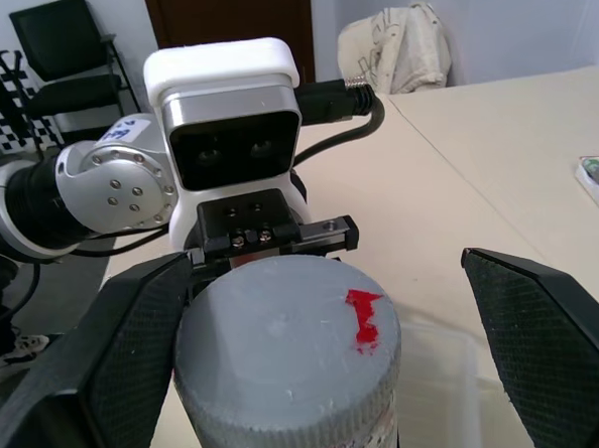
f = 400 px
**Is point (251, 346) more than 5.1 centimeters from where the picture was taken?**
yes

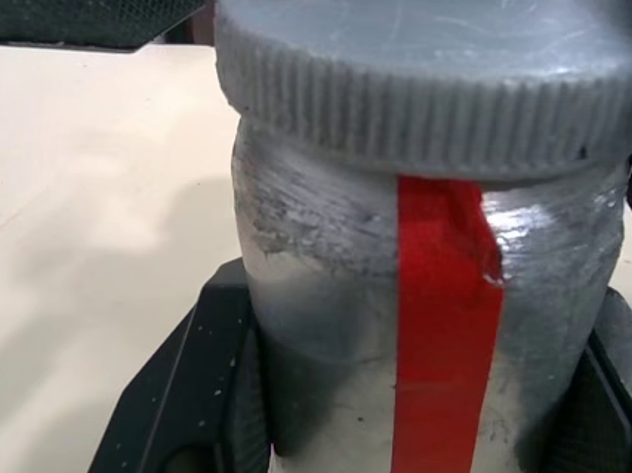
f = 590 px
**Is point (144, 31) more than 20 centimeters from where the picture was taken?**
no

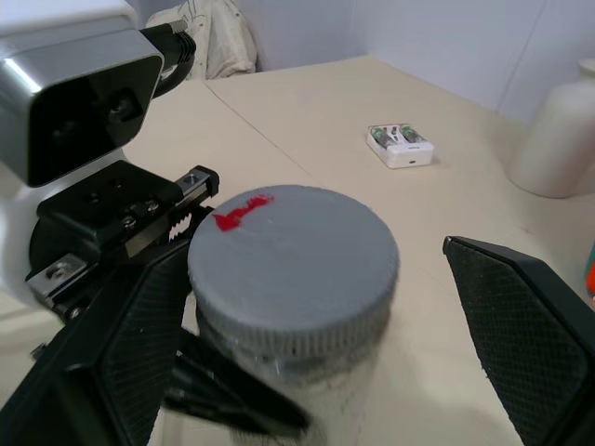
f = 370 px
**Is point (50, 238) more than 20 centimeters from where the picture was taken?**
no

